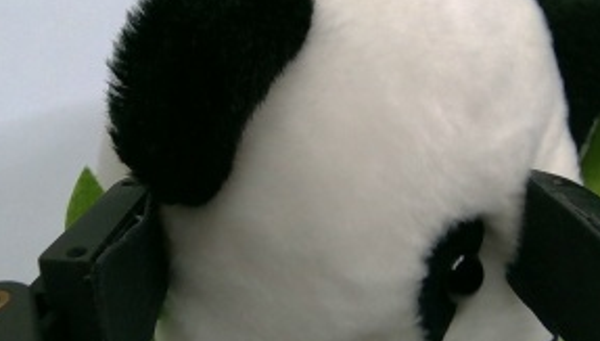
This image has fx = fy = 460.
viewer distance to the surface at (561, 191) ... 0.078 m
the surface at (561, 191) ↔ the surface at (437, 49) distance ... 0.035 m
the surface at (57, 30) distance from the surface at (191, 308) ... 0.204 m
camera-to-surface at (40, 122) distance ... 0.195 m
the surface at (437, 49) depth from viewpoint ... 0.089 m
